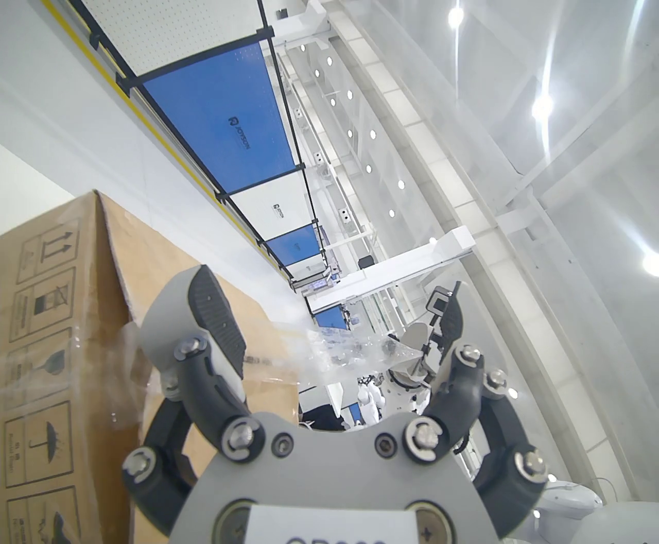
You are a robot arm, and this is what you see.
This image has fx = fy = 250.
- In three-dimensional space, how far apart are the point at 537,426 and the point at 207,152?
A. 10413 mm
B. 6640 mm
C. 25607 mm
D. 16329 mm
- A. 10413 mm
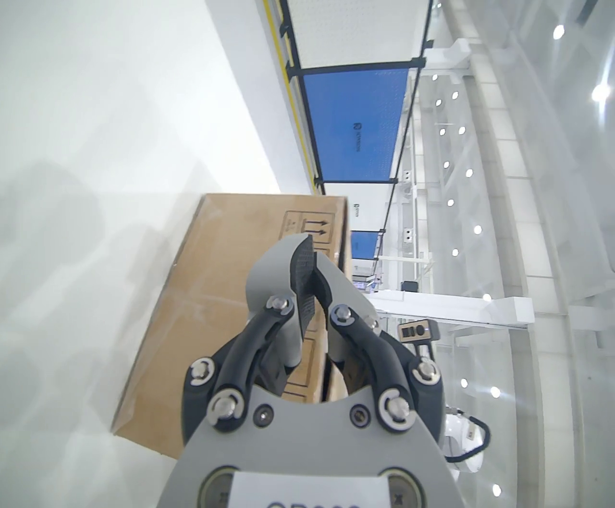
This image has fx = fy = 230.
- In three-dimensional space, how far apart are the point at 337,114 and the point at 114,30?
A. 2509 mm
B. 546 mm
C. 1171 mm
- A. 2509 mm
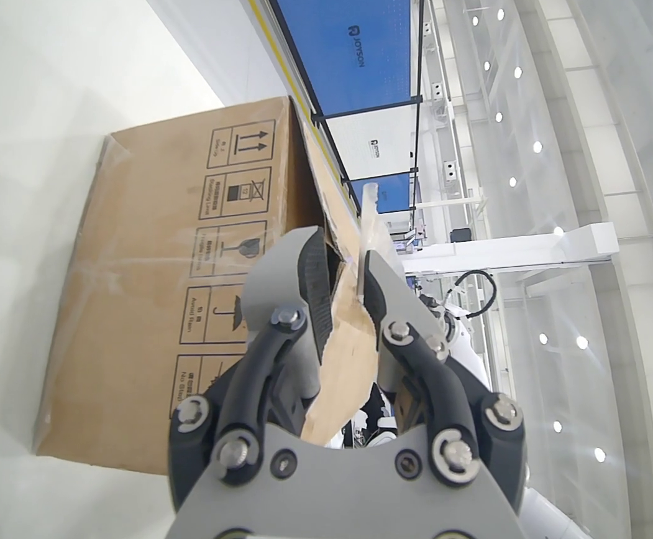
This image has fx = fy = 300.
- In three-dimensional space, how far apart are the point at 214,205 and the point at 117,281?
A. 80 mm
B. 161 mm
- A. 80 mm
